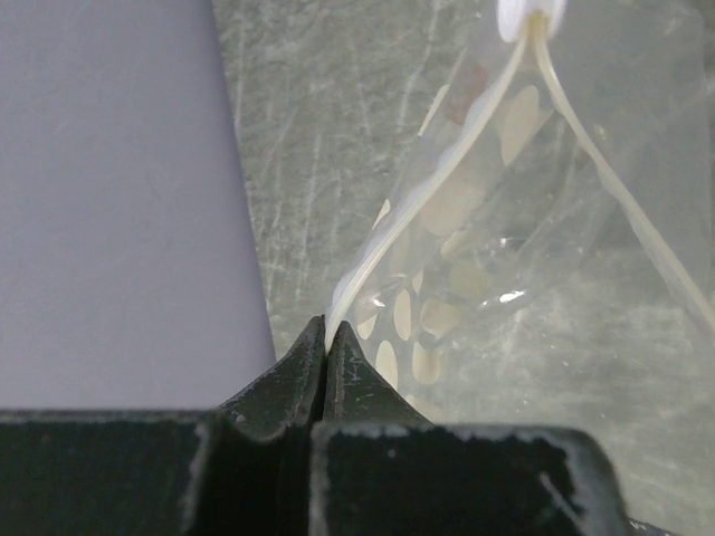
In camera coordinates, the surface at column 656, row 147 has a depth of 0.294 meters.
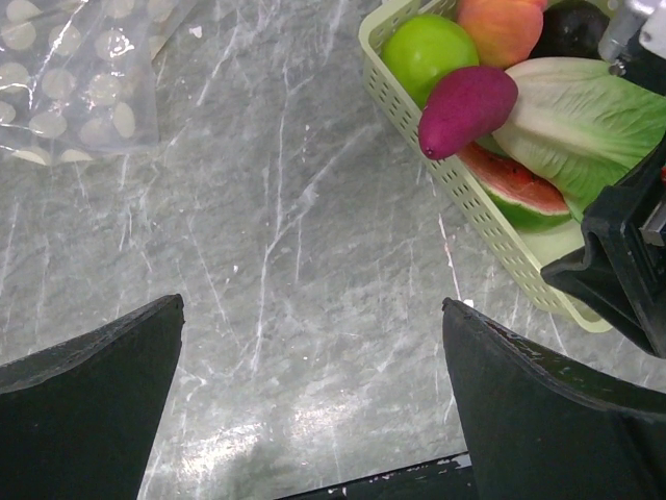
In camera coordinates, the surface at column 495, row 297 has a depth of 0.416 meters.
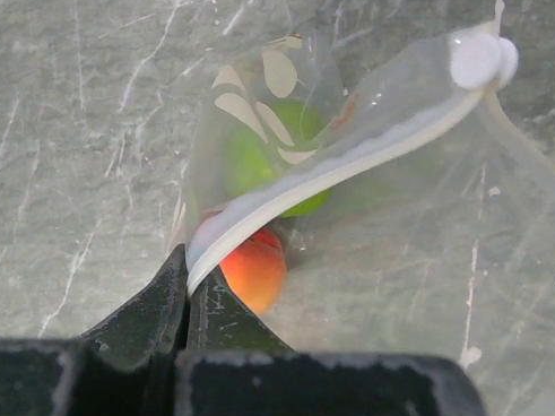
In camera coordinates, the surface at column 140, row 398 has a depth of 0.045 meters.
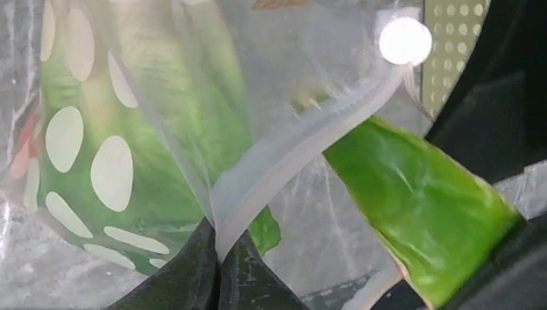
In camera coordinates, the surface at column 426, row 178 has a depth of 0.163 meters.
